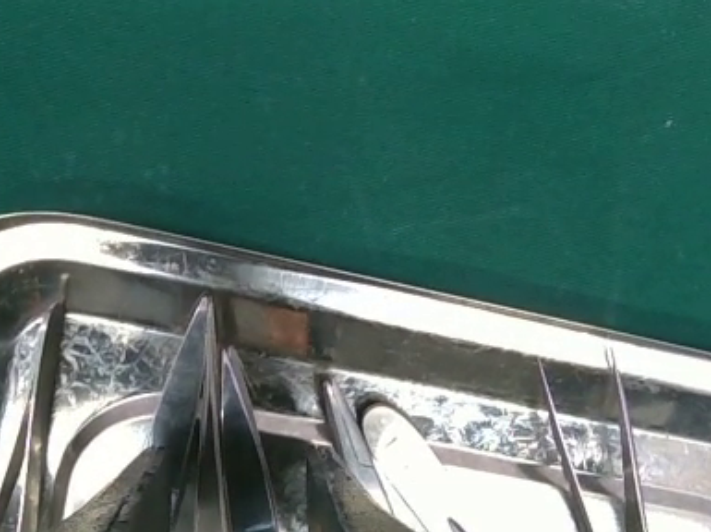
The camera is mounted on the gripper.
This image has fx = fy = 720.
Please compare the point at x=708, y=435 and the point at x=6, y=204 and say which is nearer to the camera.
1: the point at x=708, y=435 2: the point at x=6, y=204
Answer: 2: the point at x=6, y=204
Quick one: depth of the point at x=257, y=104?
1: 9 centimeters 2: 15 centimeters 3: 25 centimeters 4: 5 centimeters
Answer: 2: 15 centimeters
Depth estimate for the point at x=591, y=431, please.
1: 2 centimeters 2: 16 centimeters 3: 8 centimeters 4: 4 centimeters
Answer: 2: 16 centimeters
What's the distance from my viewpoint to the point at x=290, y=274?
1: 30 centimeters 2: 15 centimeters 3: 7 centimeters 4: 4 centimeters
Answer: 2: 15 centimeters
